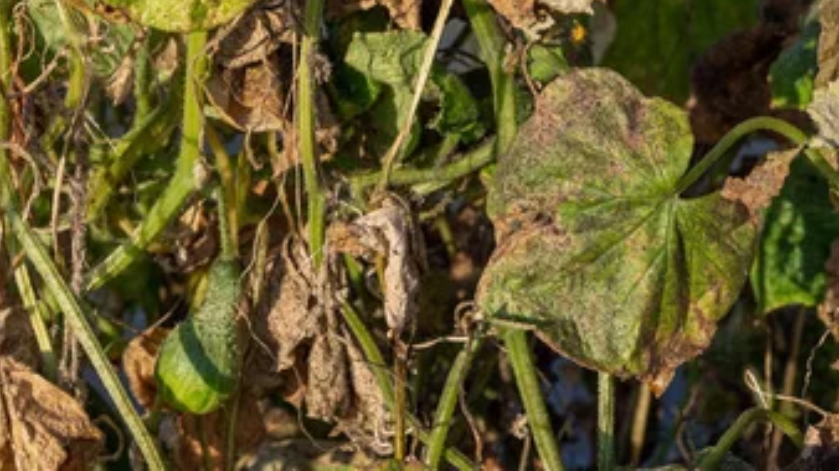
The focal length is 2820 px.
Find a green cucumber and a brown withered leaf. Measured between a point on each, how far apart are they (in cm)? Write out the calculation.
Green cucumber: pixel (204, 345), depth ≈ 108.1 cm
Brown withered leaf: pixel (314, 350), depth ≈ 109.9 cm
Difference in the image plane ≈ 4.3 cm
Depth difference = 109.9 - 108.1 = 1.8 cm
Straight-line distance = sqrt(difference in the image plane^2 + depth difference^2) = sqrt(4.3^2 + 1.8^2) = 4.7 cm
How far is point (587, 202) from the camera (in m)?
1.05
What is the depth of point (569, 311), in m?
1.04
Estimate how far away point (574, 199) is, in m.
1.05
